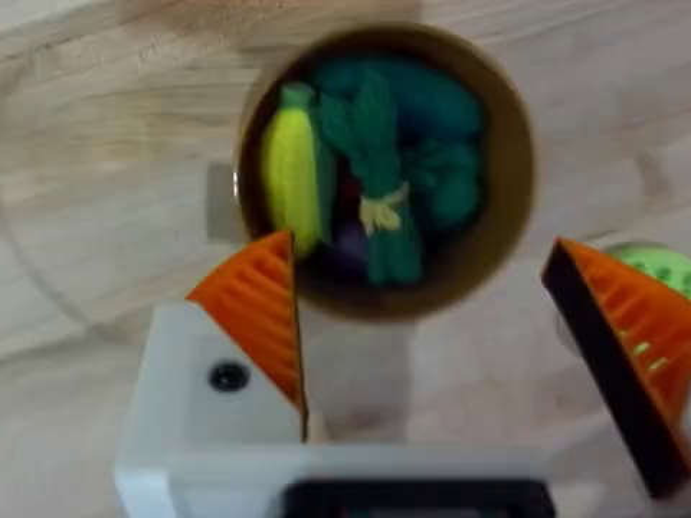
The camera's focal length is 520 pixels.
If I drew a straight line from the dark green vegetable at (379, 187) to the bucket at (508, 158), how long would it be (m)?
0.066 meters.
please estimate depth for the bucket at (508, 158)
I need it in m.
0.275 meters.
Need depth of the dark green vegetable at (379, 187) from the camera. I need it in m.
0.277 meters.
